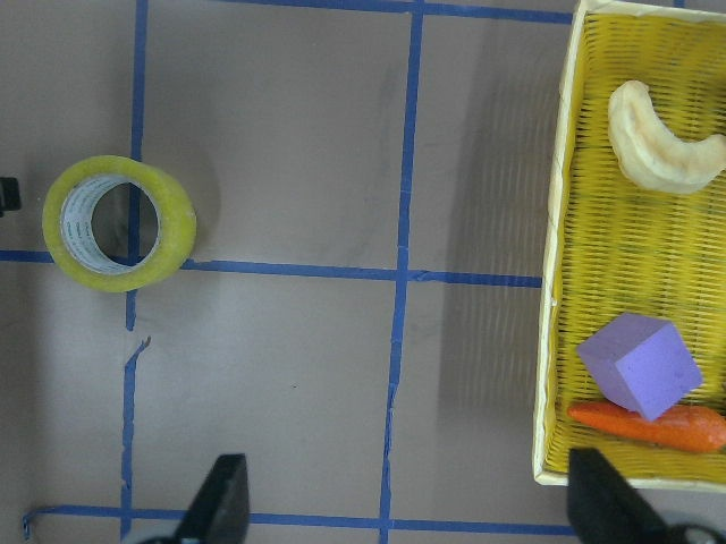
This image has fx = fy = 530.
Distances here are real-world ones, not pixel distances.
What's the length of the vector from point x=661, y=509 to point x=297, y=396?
Approximately 36.6 cm.
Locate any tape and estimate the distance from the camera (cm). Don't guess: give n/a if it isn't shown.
x=118, y=222, 47.1 cm
